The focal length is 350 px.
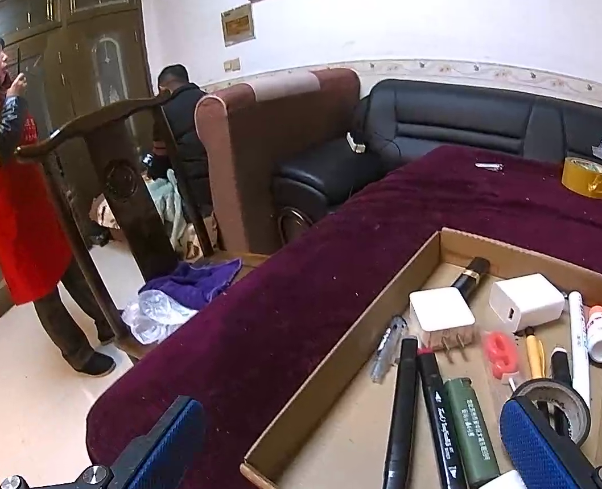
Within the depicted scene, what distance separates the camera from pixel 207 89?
2.589 m

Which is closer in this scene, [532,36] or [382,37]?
[532,36]

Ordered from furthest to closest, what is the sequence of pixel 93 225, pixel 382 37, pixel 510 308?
pixel 93 225 > pixel 382 37 > pixel 510 308

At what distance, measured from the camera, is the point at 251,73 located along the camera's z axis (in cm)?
227.7

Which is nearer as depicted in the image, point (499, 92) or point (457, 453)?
point (457, 453)

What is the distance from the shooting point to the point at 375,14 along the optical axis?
5.334ft

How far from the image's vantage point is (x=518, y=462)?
74 millimetres

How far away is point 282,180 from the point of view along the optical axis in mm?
1468

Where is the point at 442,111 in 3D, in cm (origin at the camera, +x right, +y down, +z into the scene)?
(62.9, -64.5, 145.4)

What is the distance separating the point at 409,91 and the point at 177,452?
1.768m

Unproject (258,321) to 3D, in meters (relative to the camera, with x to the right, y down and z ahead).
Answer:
(-0.040, 0.069, 0.309)

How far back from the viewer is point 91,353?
121.8cm

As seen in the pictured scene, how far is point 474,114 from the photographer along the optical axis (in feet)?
4.491

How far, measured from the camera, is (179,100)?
141.9 cm

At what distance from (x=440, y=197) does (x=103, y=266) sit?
7.211 ft

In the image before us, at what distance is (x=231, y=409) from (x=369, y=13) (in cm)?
205.3

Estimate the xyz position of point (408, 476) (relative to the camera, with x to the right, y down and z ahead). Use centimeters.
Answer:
(6.1, 13.7, 16.6)

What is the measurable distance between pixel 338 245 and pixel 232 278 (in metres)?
0.543

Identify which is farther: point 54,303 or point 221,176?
point 221,176

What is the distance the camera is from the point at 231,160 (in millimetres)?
1329

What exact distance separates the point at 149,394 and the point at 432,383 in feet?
0.722

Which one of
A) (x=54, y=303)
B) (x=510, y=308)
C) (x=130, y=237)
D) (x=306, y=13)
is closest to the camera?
(x=510, y=308)

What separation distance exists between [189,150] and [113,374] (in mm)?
981
